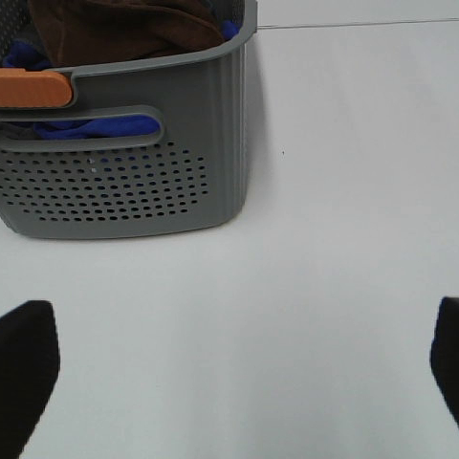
Should the hand be moved left or right to match up with the grey perforated basket at x=133, y=182?
A. right B. left
Answer: B. left
Should the hand be moved left or right to match up with the dark brown towel at x=123, y=26?
A. right B. left
Answer: B. left
pointing at the orange handle at x=3, y=87: required horizontal and vertical move
A. left 152 mm, up 37 mm B. left 152 mm, down 37 mm C. right 152 mm, up 37 mm D. right 152 mm, down 37 mm
Answer: A. left 152 mm, up 37 mm
How far forward along the gripper's pointing direction does the dark brown towel at x=123, y=26 sit relative to the gripper's fingertips?
A. 1806 mm B. 871 mm C. 203 mm D. 420 mm
Answer: D. 420 mm
Checking: how far is the orange handle at x=3, y=87 from my camera right now?
A. 524 mm B. 103 mm C. 177 mm D. 304 mm
Answer: D. 304 mm
wrist view, how much up or down to line the jaws with the dark brown towel at x=123, y=26?
A. down 74 mm B. up 74 mm
Answer: B. up 74 mm
